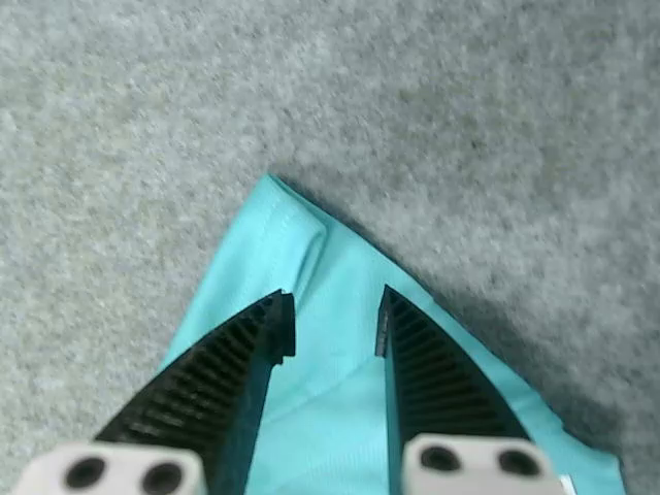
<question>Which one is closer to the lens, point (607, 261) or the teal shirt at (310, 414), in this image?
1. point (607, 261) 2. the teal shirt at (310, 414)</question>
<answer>1.</answer>
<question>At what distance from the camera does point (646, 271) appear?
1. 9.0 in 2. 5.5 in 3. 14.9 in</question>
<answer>2.</answer>
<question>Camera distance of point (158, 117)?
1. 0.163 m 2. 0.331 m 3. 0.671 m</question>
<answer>1.</answer>
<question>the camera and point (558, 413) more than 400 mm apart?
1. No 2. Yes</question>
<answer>1.</answer>
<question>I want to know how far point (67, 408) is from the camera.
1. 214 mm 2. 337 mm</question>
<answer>1.</answer>
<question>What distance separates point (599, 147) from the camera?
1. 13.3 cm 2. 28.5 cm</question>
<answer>1.</answer>
